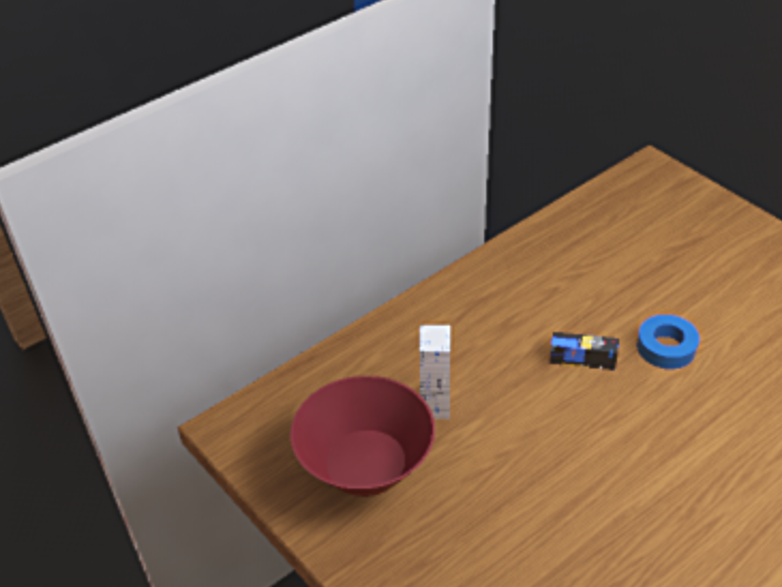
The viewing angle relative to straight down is 46 deg.
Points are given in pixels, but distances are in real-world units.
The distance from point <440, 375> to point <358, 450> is 4 in.
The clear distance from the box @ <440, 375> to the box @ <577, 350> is 4 in.
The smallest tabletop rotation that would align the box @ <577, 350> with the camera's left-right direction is 10 deg.
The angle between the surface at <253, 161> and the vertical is 0 deg.
